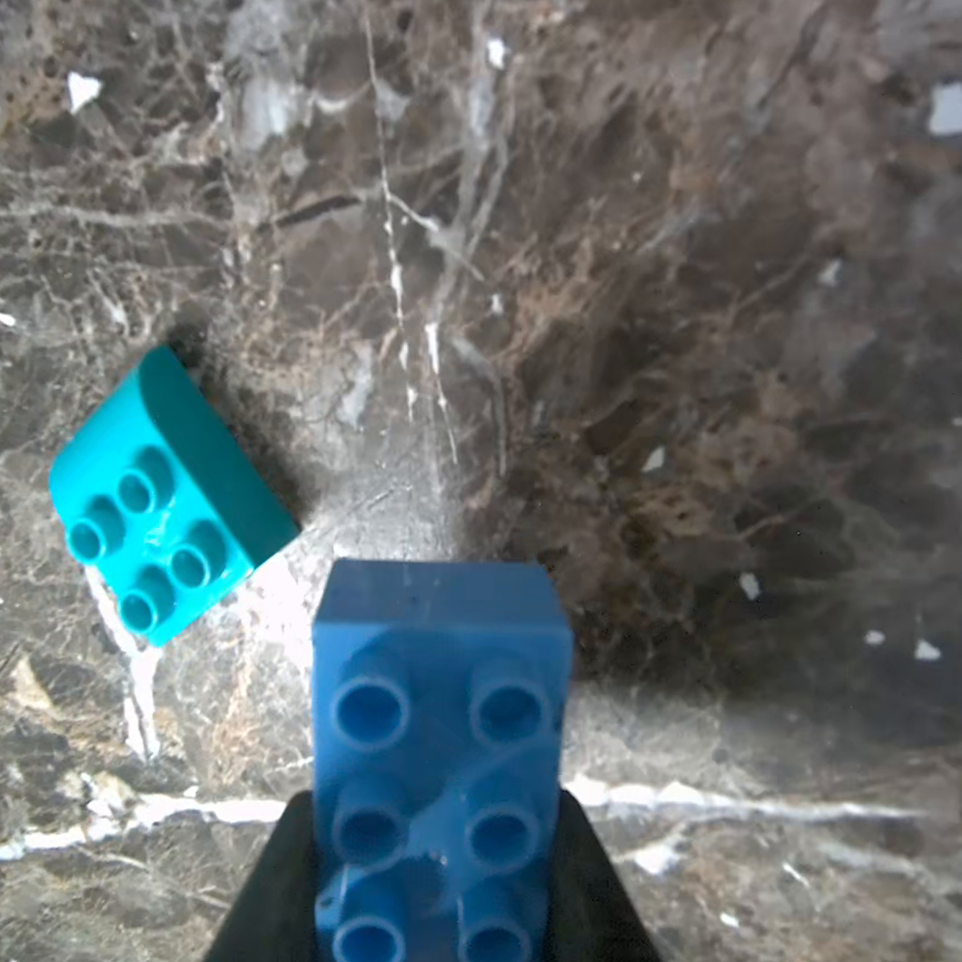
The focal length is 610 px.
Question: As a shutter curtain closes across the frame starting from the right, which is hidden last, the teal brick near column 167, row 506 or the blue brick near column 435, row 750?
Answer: the teal brick

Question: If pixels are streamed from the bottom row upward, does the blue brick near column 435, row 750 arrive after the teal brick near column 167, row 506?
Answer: no

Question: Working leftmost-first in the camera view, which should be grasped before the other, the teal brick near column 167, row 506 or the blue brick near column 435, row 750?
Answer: the teal brick

